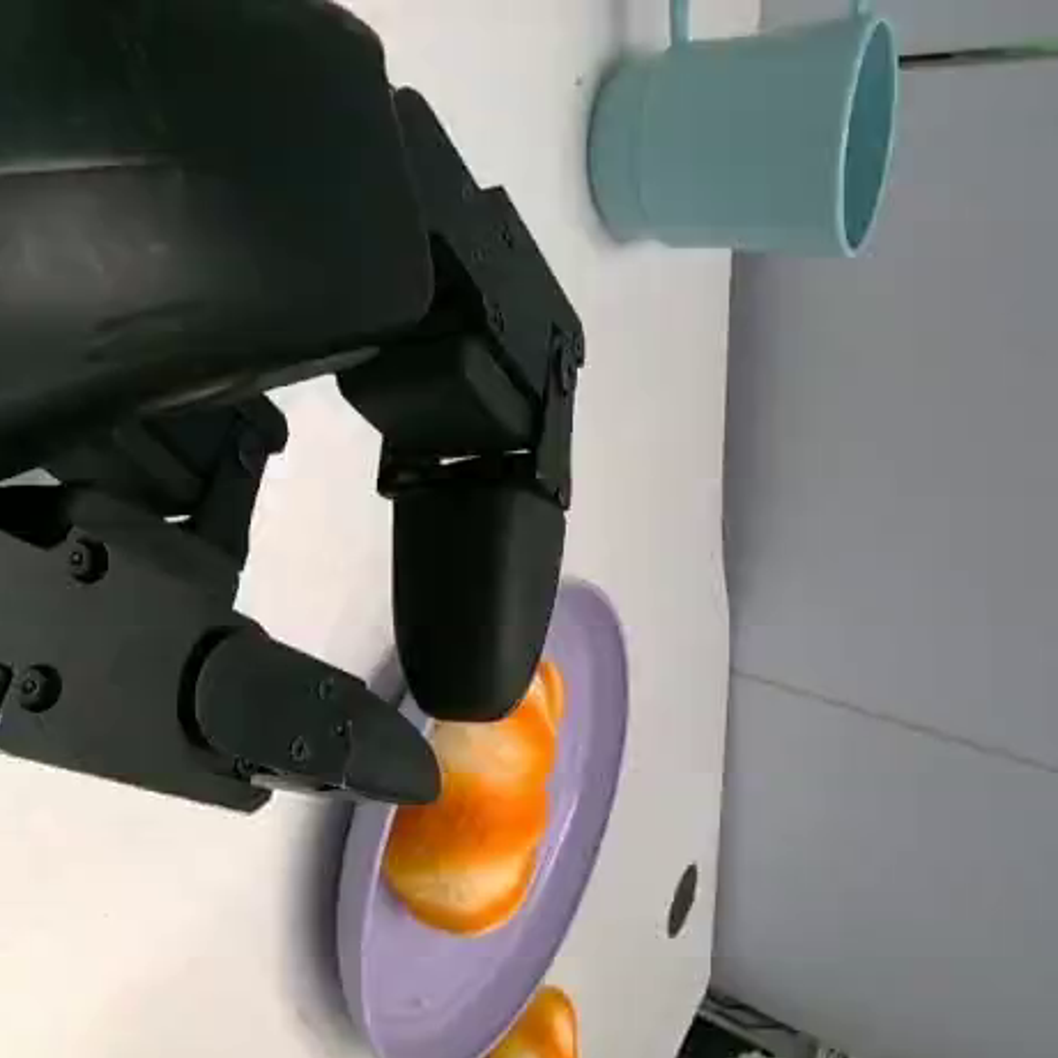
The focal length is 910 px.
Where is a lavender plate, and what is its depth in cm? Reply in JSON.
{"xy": [431, 994], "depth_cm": 36.3}
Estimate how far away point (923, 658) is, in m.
0.581
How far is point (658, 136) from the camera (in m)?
0.319
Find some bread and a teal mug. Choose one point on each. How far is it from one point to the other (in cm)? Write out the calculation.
Bread: pixel (463, 852), depth ≈ 28.6 cm
Teal mug: pixel (727, 143), depth ≈ 30.4 cm
Difference in the image plane ≈ 25.0 cm
Depth difference = 30.4 - 28.6 = 1.8 cm
Distance = sqrt(difference in the image plane^2 + depth difference^2) = sqrt(25.0^2 + 1.8^2) = 25.1 cm
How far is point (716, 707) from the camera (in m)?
0.663
